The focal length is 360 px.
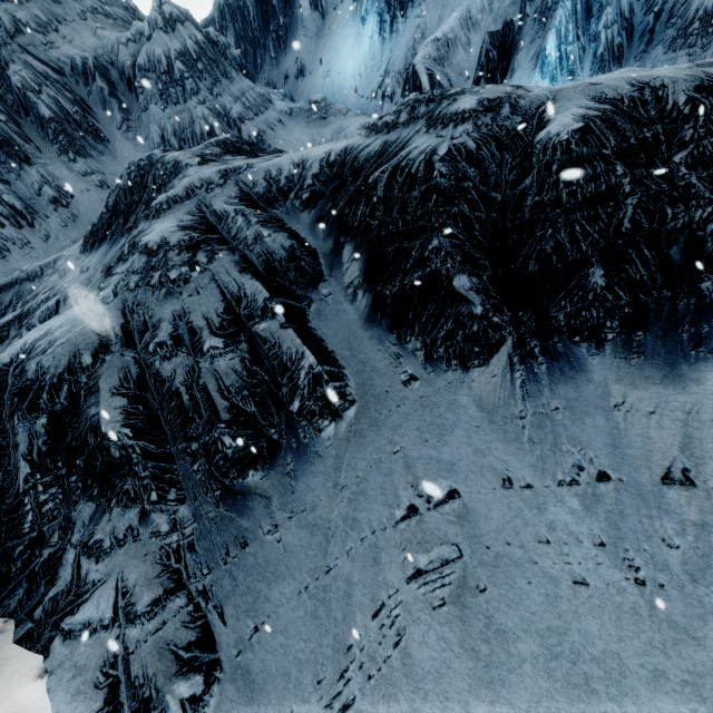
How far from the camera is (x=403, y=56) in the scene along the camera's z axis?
52.7 feet

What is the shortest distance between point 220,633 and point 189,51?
19.6 m

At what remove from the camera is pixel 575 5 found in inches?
346

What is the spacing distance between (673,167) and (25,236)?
1788cm

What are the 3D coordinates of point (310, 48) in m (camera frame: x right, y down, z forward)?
(-2.89, -19.27, 22.30)

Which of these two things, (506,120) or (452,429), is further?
(506,120)

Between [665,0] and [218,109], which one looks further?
[218,109]

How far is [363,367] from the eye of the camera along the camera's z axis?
3.86m

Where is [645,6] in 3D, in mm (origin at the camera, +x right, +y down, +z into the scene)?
(6912, -8377, 8523)

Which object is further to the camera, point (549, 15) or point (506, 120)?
point (549, 15)

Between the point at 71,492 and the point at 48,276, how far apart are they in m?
9.15

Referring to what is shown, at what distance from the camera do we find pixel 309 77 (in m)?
21.9

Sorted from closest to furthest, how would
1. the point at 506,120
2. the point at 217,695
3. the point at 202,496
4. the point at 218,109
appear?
the point at 217,695, the point at 202,496, the point at 506,120, the point at 218,109

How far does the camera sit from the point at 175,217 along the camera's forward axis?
602 centimetres

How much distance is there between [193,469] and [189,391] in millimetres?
831

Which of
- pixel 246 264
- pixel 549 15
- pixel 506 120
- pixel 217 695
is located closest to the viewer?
pixel 217 695

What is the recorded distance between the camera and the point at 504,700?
83.5 inches

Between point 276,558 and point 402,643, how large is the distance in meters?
1.15

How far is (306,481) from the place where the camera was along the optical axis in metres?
3.29

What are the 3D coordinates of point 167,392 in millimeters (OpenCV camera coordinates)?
(-2070, 397, 3908)

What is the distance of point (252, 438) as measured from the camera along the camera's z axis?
11.5 ft

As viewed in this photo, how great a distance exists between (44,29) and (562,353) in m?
24.0

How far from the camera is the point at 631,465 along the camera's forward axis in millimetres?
2688
